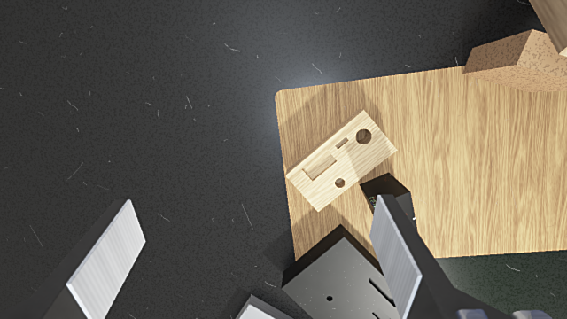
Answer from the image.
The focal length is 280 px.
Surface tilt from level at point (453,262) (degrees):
0°
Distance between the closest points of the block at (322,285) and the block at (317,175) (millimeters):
47 mm
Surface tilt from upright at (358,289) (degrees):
90°
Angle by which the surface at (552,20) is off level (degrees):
90°
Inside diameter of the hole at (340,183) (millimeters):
13 mm
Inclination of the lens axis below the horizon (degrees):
77°
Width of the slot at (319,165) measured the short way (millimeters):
21 mm
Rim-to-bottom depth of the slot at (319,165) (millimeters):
8 mm
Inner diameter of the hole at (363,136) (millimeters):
20 mm
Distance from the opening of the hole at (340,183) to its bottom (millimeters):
23 mm
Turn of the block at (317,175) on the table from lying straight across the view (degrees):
42°
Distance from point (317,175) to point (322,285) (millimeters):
158 mm
